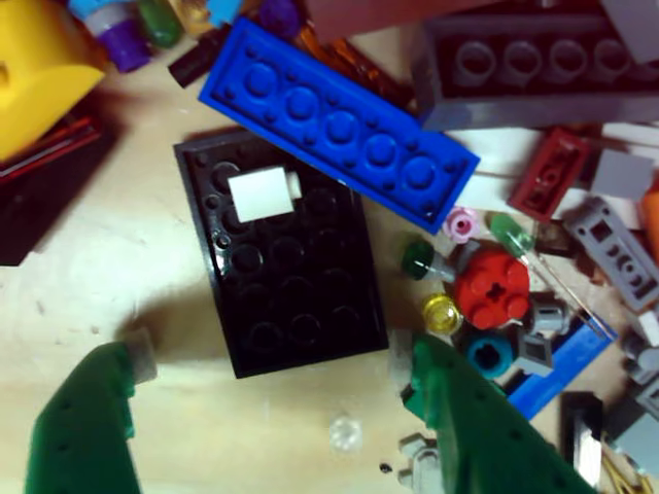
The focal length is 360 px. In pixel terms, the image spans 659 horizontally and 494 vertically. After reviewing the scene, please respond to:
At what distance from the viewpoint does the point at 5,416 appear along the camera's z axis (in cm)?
11.0

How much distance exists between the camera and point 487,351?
10.7 cm

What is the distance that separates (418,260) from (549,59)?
2.25 inches

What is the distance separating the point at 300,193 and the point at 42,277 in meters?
0.078

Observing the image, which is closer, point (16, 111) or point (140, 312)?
point (16, 111)

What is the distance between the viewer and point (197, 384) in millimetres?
110

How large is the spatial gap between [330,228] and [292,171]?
18 mm

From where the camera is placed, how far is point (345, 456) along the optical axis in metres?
0.116

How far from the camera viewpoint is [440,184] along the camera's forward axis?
0.093 metres

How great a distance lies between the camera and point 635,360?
109 mm

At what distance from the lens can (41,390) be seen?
10.9 centimetres

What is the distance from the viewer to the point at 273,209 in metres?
0.094

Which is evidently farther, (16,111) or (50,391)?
(50,391)

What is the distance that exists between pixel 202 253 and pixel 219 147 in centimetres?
2.9

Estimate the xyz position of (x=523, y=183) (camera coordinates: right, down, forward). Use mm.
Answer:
(52, -18, 96)

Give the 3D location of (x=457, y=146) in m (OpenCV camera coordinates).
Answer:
(0.033, -0.027, 0.091)

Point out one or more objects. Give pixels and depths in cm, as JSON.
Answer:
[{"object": "blue plate", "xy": [340, 125], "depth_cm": 9.0}, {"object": "flat black Lego plate", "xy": [299, 278], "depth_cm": 10.0}]
